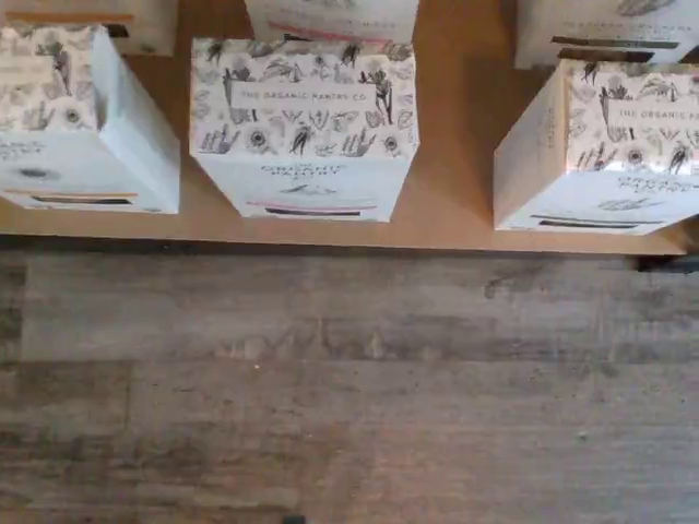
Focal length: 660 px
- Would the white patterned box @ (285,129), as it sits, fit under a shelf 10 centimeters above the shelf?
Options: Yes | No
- No
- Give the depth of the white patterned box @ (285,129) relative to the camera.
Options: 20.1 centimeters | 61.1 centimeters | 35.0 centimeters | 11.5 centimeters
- 35.0 centimeters
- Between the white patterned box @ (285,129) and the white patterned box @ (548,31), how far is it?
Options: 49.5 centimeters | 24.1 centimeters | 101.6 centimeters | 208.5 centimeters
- 24.1 centimeters
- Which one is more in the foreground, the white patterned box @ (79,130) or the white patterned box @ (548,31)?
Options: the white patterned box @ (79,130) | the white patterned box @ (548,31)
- the white patterned box @ (79,130)
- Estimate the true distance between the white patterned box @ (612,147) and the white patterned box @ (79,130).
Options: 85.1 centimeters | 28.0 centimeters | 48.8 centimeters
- 28.0 centimeters
